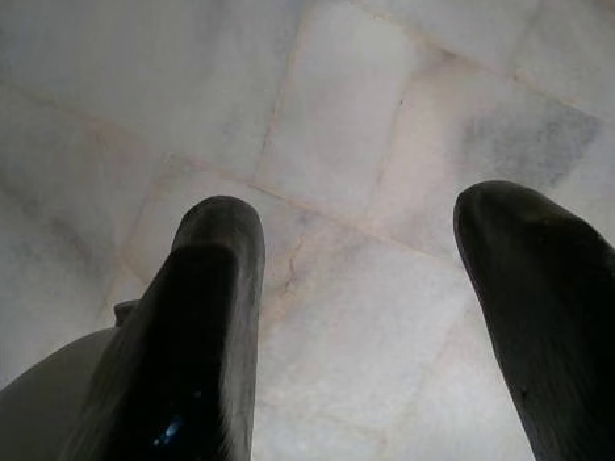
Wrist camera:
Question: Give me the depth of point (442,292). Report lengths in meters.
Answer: Roughly 0.673 meters.

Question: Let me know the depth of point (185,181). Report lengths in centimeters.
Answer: I'd say 64.6 centimeters.

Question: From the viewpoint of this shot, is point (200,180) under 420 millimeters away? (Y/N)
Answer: N

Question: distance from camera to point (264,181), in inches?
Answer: It's roughly 25.8 inches from the lens.

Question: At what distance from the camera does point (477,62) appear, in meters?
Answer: Point (477,62) sits about 0.678 meters away.

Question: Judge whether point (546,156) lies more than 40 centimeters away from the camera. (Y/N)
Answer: Y

